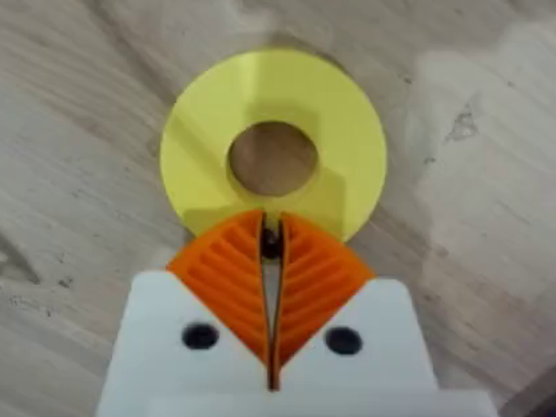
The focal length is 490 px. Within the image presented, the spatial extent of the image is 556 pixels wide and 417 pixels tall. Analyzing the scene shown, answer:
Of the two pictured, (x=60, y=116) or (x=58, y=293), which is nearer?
(x=60, y=116)

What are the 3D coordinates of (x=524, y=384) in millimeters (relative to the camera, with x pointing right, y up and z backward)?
(124, -89, -252)

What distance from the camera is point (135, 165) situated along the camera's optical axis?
208 mm

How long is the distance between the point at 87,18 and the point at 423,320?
19.8cm

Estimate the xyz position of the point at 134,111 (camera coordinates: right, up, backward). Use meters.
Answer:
(-0.059, 0.040, -0.199)

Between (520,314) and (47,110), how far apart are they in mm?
233

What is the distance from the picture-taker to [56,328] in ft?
0.780

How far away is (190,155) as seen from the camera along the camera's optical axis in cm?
18.7

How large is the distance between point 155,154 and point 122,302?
0.077 meters

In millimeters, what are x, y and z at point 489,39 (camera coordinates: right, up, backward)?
(81, 65, -192)

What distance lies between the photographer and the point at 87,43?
189 mm

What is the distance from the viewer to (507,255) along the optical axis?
226 millimetres

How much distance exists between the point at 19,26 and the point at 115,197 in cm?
7.7

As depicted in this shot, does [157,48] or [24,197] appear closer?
[157,48]

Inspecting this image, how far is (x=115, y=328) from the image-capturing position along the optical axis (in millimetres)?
238

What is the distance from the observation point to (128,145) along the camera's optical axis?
205mm

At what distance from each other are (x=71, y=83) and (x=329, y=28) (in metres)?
0.105

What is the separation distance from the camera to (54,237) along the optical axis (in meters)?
0.220

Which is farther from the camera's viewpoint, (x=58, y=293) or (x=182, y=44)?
(x=58, y=293)

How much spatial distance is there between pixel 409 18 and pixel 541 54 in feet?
0.177

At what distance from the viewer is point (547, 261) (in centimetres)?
22.7
